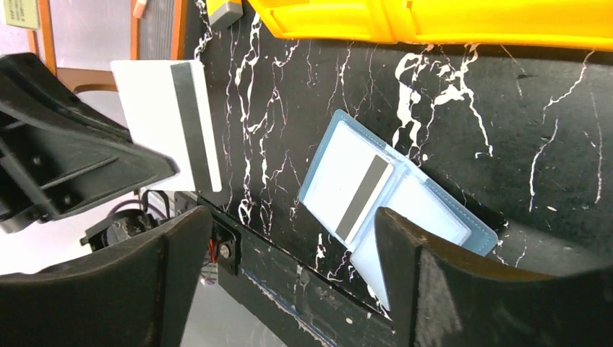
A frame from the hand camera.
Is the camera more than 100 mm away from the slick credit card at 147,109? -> yep
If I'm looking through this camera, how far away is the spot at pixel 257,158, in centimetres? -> 36.9 cm
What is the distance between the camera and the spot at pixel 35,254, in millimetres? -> 610 mm
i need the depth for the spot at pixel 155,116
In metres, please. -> 0.190 m
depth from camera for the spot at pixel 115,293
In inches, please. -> 3.0 in
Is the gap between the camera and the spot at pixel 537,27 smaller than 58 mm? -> nope
